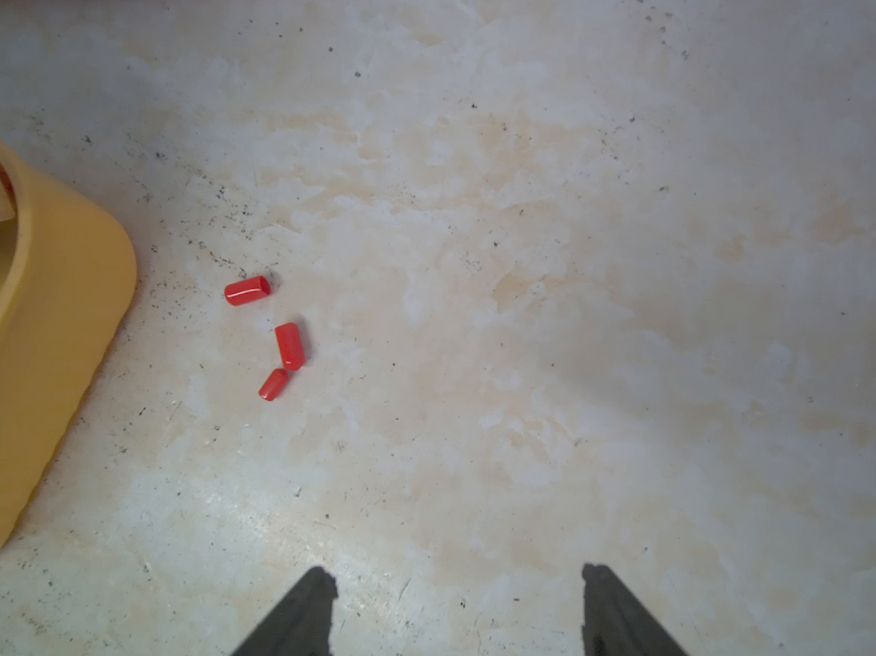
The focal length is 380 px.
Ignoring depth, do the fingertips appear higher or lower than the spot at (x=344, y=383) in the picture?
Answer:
lower
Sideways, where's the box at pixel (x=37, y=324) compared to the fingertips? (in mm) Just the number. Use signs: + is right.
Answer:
-196
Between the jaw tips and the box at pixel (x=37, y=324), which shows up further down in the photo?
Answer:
the jaw tips
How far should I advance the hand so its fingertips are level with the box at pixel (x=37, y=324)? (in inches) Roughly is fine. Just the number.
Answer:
4
